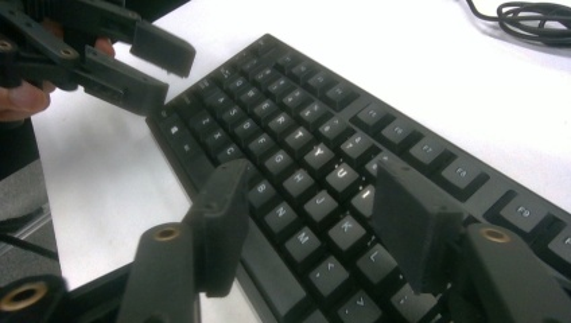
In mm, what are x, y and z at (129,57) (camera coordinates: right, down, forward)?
(-171, -115, 320)

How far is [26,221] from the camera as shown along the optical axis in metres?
1.098

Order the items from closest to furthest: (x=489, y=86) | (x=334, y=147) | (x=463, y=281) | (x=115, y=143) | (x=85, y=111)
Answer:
(x=463, y=281) → (x=334, y=147) → (x=489, y=86) → (x=115, y=143) → (x=85, y=111)

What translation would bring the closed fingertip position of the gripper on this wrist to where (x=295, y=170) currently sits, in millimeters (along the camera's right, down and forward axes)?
(-3, -2, 54)

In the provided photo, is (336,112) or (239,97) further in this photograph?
(239,97)

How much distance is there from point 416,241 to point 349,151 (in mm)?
89

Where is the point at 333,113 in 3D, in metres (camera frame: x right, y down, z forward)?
(0.030, -0.030, 0.182)

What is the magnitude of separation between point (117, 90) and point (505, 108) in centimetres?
22.5

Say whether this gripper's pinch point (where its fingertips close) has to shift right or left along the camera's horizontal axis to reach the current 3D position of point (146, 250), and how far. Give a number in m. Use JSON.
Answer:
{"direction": "left", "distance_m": 0.038}

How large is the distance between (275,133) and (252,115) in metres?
0.027

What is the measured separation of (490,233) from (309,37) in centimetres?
24.3

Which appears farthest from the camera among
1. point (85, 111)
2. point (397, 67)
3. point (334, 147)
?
point (85, 111)

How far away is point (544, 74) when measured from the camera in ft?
0.607

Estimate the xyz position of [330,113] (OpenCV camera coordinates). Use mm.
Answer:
(28, -30, 182)

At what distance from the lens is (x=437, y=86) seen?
0.201 meters

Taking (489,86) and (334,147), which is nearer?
(334,147)

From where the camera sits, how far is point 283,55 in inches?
9.05

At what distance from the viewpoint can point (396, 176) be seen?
0.085 m

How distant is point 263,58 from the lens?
236 millimetres

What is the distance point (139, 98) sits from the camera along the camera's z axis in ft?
0.515

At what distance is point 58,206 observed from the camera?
223 mm

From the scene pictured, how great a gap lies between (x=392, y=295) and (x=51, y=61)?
19.0 cm

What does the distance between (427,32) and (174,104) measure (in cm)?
21.1

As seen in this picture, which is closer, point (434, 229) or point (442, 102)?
point (434, 229)

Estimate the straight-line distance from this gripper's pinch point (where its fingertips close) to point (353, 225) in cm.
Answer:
4.2

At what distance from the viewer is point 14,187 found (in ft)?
4.021

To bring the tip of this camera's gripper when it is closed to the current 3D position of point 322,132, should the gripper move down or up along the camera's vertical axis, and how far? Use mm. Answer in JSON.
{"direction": "up", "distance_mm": 24}
